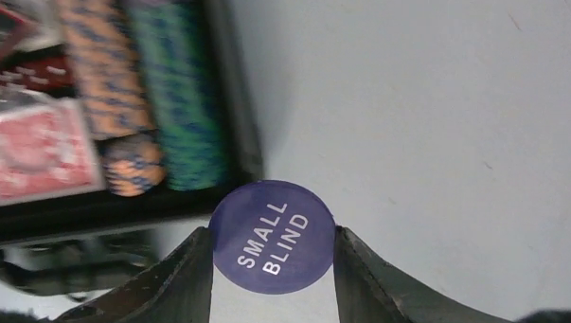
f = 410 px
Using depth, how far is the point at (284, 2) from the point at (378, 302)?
22.7 cm
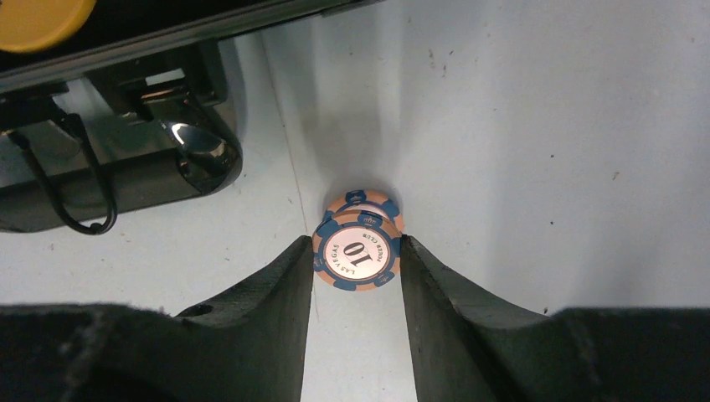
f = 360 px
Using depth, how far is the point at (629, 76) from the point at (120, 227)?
24.7 cm
